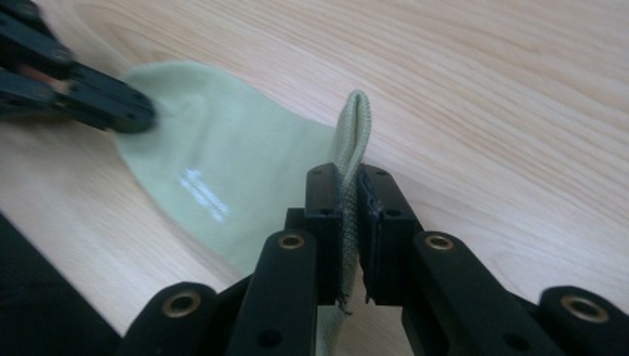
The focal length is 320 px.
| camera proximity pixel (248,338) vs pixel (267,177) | pixel (248,338) |
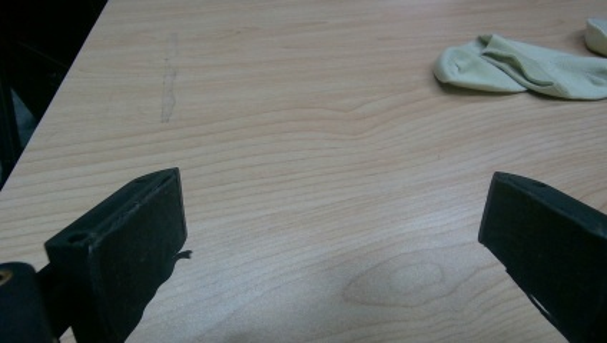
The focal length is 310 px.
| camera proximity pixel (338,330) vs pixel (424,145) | pixel (338,330) |
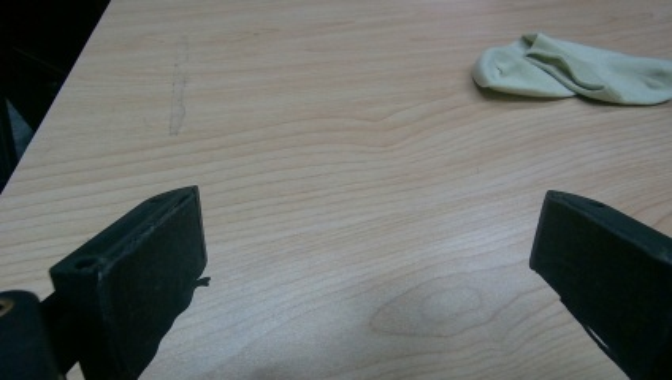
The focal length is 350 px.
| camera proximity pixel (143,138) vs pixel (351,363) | pixel (351,363) |
